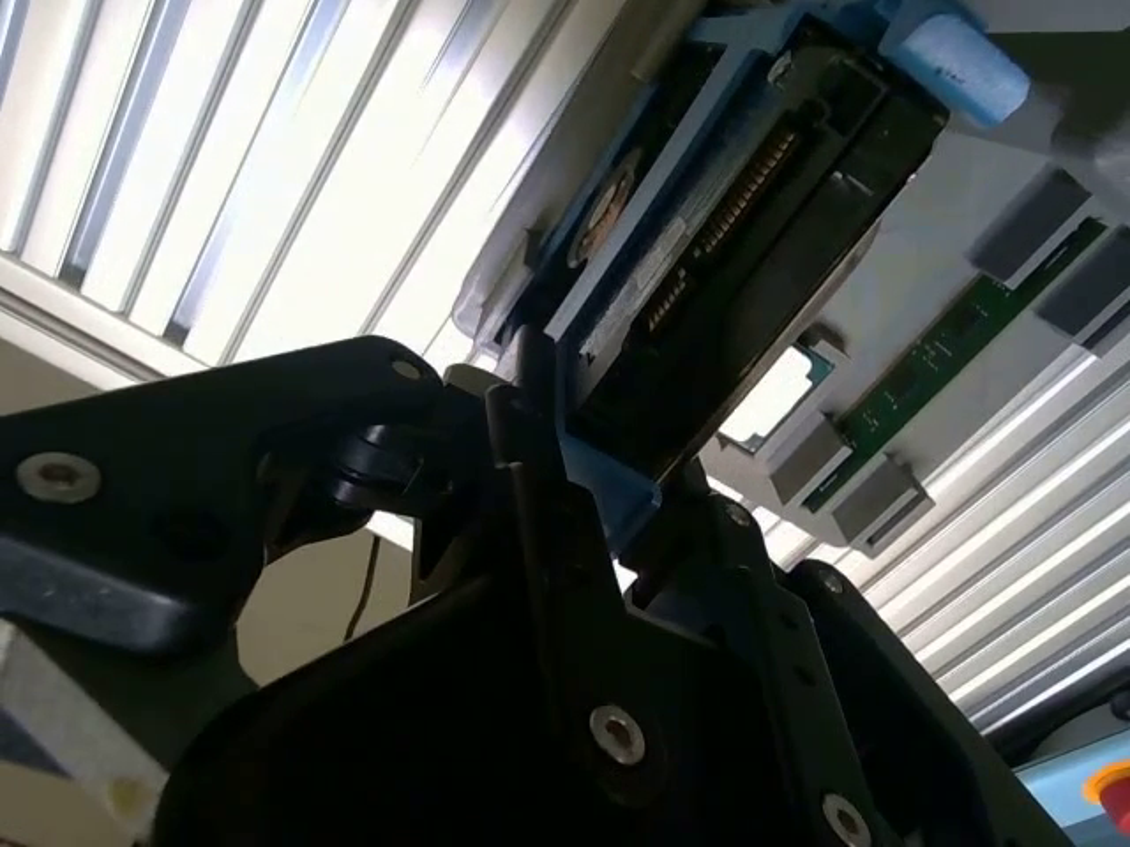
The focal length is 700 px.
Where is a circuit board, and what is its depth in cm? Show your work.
Pixel: (986, 307)
Edges: (923, 333), (960, 371)
Size in the image = √((960 - 923)² + (371 - 333)²) = 53 px
Real size ≈ 2.0 cm
Distance from the camera = focal length × real size / size in the image = 700 × 2.0 / 53 = 26.4 cm
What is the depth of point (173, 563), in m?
0.065
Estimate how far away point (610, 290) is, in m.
0.142
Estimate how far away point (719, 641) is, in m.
0.093
